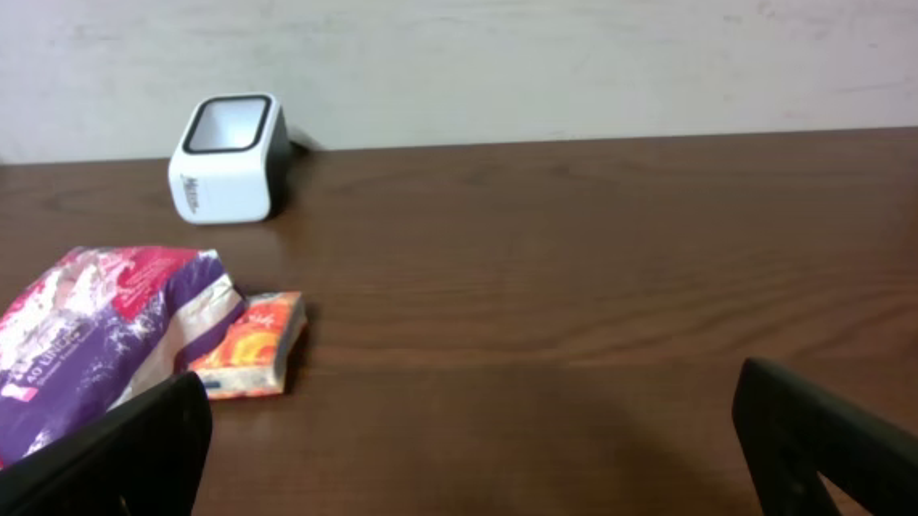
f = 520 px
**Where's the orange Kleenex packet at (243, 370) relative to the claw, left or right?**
Easy: left.

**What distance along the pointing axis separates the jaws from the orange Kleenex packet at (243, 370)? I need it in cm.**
Still 15.7cm.

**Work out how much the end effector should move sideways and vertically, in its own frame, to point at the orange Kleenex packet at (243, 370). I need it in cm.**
The gripper should go 12.2cm left and 12.3cm down.

